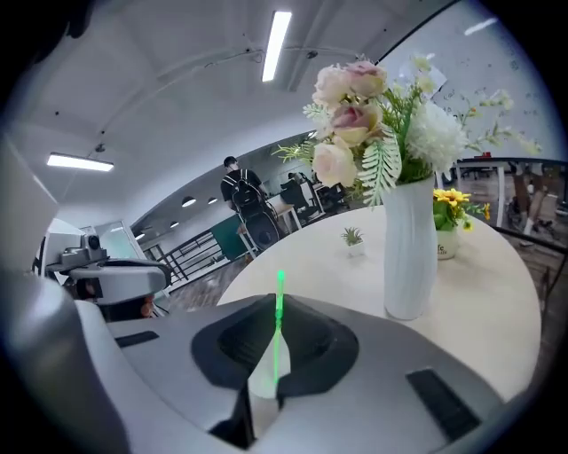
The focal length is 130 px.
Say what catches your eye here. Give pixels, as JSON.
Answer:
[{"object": "thin green star stick", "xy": [279, 330]}]

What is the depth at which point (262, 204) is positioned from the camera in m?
1.497

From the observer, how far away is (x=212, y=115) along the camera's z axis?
2182mm

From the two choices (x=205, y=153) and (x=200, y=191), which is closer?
(x=205, y=153)

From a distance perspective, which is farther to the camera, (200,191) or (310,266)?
(200,191)

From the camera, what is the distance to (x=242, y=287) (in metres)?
0.513

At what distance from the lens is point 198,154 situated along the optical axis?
2.317m

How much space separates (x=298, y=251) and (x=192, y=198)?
14.140ft

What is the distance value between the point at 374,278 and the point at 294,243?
45.0 cm

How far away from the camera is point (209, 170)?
2.447 meters

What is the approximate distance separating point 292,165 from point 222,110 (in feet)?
8.427

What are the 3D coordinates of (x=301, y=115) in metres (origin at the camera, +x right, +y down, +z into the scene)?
(0.445, -2.699, 2.631)

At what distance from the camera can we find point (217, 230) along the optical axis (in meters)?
2.689

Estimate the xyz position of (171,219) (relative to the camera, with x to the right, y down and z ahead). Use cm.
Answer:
(-354.9, -28.9, 357.0)

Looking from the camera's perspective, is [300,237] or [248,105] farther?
[248,105]

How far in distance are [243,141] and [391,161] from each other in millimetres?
3148

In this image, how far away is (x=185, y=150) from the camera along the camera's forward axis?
2221mm

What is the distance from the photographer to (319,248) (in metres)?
0.539
